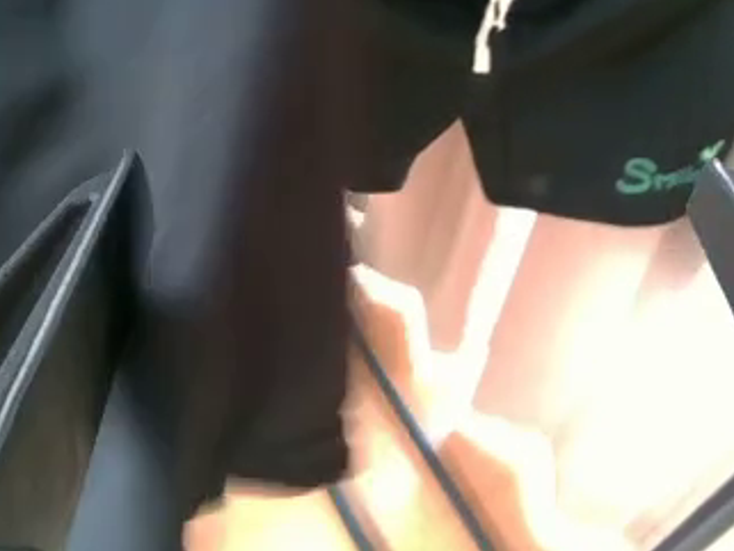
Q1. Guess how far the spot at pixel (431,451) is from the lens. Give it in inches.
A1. It's 49 in away.

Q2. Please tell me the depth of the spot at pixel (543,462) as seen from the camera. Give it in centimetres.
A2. Somewhere near 121 cm.

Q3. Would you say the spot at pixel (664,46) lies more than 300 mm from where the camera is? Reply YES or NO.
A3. YES.

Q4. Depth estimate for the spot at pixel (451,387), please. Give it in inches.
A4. It's 51 in away.

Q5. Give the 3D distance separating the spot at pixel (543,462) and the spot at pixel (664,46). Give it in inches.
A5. They're about 33 in apart.

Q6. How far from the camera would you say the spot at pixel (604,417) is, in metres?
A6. Roughly 1.00 m from the viewpoint.

